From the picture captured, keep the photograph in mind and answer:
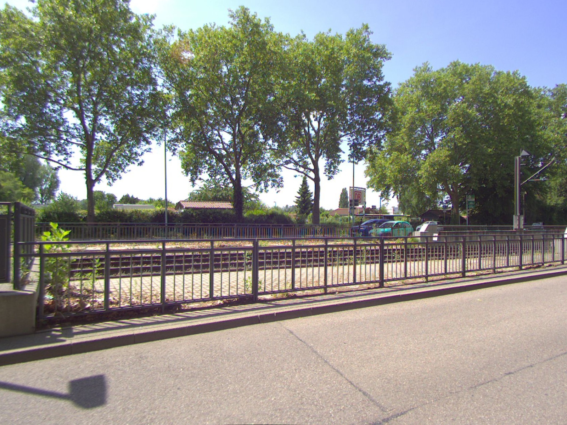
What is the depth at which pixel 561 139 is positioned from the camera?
54153mm

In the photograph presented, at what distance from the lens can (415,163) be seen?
4664cm

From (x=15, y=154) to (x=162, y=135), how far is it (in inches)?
481

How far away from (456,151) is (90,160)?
4223 centimetres

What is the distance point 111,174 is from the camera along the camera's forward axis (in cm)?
3046

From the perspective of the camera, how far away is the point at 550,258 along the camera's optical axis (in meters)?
11.5

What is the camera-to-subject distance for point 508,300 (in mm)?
6700

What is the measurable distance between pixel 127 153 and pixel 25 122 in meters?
7.75

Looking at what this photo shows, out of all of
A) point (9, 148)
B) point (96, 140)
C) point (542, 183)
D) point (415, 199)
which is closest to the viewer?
point (9, 148)

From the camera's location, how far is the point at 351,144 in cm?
3624

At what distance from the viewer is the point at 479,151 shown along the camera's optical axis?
4859 centimetres

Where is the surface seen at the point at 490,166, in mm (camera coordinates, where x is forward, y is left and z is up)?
(51744, -29624, 6263)

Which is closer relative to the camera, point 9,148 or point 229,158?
point 9,148

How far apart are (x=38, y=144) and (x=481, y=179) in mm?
56491

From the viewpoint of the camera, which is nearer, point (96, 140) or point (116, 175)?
point (96, 140)

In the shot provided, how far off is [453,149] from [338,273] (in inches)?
1973

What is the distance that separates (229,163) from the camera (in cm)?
3682

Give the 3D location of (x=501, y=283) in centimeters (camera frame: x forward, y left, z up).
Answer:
(825, -498, -156)

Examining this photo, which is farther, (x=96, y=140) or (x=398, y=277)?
(x=96, y=140)

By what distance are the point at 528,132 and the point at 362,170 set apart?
72.6 feet

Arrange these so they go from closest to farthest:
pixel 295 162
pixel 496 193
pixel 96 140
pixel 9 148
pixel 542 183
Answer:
pixel 9 148, pixel 96 140, pixel 295 162, pixel 496 193, pixel 542 183

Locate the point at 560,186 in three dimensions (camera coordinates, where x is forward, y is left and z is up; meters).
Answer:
(68.04, -51.46, 4.69)

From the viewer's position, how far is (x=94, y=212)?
3026 cm
